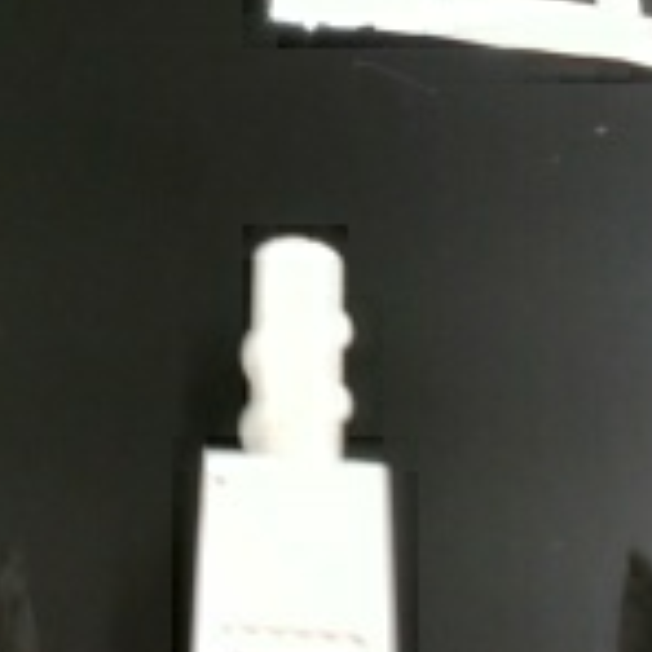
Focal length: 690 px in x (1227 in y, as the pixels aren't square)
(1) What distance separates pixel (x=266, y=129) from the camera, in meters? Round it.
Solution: 0.20
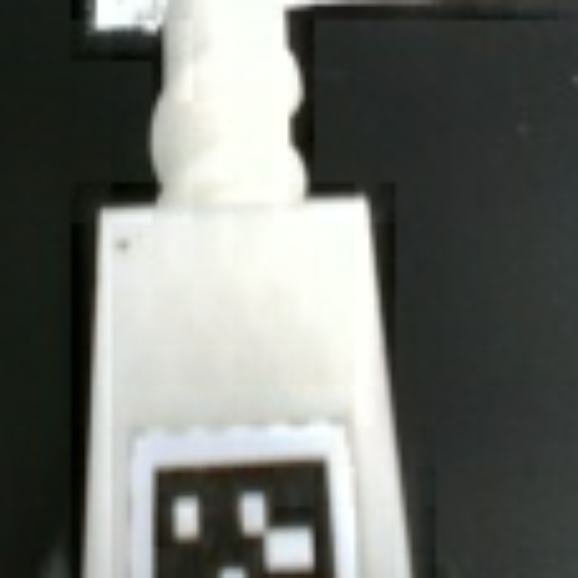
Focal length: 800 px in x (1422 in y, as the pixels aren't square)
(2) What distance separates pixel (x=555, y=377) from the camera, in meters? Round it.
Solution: 0.14
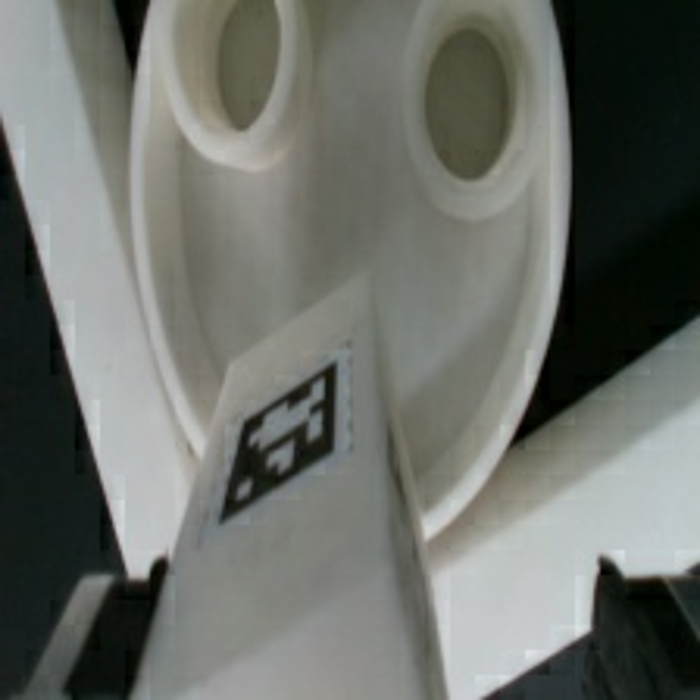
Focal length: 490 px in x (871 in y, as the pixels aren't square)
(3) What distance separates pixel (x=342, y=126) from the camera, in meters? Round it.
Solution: 0.13
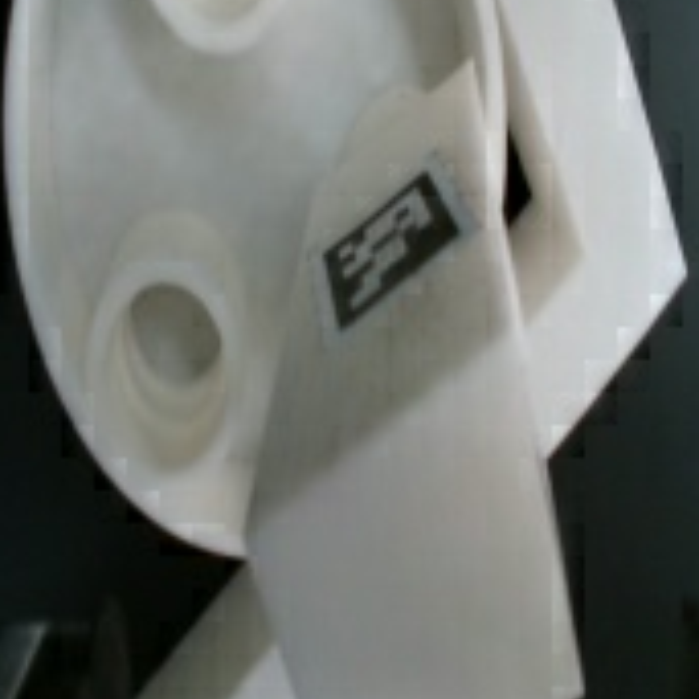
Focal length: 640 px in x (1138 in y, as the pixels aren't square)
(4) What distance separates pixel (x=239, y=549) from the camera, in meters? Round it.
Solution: 0.15
